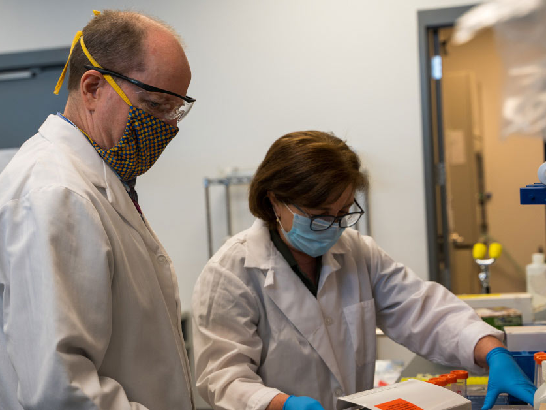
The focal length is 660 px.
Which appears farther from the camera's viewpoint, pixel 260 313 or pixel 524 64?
pixel 260 313

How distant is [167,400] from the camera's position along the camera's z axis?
1.16 meters

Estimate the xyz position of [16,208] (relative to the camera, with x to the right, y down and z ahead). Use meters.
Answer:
(-0.38, 0.01, 0.97)

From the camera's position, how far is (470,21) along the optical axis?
0.68 m

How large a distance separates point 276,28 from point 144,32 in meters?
2.43

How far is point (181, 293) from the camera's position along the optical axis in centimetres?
374

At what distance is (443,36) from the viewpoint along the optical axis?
4713 millimetres

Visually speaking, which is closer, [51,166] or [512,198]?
[51,166]

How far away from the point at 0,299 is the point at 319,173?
756 millimetres

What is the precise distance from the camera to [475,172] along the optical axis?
486cm

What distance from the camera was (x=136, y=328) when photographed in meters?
1.08

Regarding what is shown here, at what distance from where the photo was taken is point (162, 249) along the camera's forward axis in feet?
4.02

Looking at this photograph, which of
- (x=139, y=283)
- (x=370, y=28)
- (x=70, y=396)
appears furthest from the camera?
(x=370, y=28)

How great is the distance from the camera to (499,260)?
5.06 metres

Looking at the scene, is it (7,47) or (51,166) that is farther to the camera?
(7,47)

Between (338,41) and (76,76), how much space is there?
2.42m

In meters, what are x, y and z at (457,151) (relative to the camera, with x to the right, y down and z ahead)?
(1.21, -0.35, 4.39)

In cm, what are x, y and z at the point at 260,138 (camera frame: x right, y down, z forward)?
(-7, -36, 352)

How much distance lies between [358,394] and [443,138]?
246 centimetres

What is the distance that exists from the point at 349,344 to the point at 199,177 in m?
2.13

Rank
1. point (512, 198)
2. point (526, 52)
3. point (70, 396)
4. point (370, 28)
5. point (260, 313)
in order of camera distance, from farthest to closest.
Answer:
point (512, 198) > point (370, 28) > point (260, 313) > point (70, 396) > point (526, 52)

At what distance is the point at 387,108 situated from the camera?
3.38 meters

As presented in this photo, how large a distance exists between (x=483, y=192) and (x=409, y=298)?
3.60 meters
